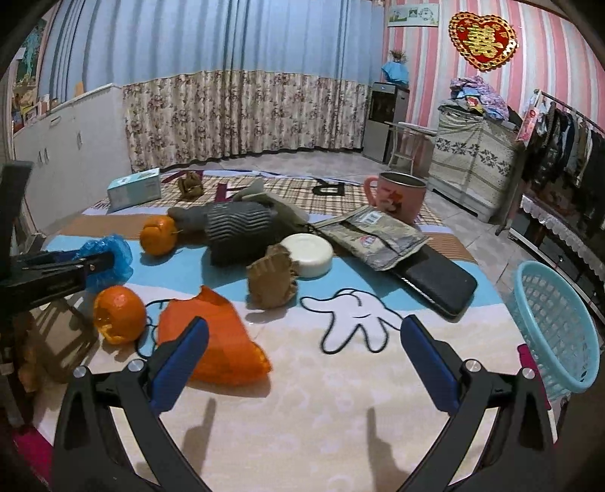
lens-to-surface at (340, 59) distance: 2.034 metres
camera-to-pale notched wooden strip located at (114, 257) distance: No pale notched wooden strip visible
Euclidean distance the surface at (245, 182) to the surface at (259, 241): 0.248 metres
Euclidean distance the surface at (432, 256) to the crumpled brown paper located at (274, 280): 0.190 metres
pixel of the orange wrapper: (215, 340)
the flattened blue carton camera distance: Not found
